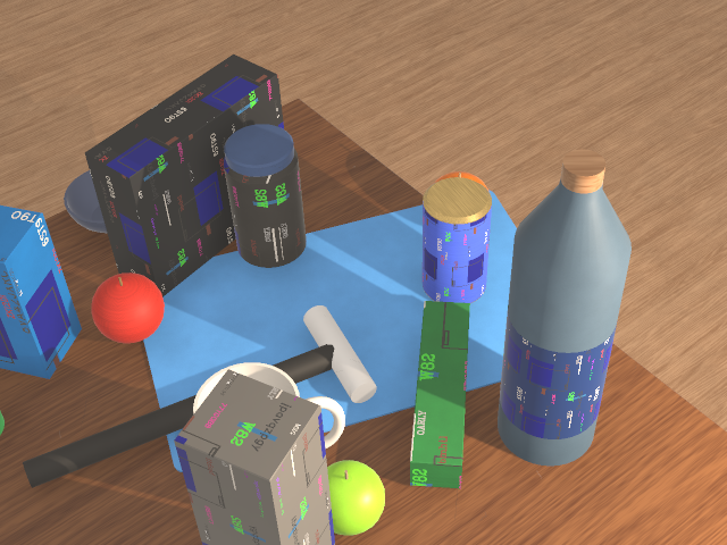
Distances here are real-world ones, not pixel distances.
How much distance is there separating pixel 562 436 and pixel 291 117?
0.584 m

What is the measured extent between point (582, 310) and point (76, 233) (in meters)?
0.619

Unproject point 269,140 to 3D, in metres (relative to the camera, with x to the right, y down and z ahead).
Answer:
(-0.093, -0.131, 1.048)

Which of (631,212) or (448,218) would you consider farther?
(631,212)

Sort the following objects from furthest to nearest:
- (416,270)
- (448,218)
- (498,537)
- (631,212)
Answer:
1. (631,212)
2. (416,270)
3. (448,218)
4. (498,537)

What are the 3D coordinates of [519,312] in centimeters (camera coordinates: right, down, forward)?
(12.2, 3.2, 82.9)

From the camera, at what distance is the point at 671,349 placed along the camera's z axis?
1854mm

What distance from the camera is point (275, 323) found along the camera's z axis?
1067 mm

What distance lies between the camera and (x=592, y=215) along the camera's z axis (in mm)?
759

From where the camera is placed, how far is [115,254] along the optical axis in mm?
1102

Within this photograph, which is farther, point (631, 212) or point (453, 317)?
point (631, 212)

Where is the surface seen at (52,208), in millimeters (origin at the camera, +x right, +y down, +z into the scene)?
(-639, -132, 2174)

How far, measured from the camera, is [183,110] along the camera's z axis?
104.8 cm

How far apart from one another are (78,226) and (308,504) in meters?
0.545

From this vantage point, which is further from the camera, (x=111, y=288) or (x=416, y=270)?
(x=416, y=270)

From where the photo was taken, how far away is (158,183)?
1.013 meters

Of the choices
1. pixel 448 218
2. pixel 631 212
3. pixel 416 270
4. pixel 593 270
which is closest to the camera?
pixel 593 270

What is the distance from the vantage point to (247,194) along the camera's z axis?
3.429 feet

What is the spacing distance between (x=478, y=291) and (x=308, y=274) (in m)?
0.182

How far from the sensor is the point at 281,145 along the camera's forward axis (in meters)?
1.041

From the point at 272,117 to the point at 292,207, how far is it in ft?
0.350

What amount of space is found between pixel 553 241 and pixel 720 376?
1.158 metres

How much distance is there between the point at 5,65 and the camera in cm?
254.8
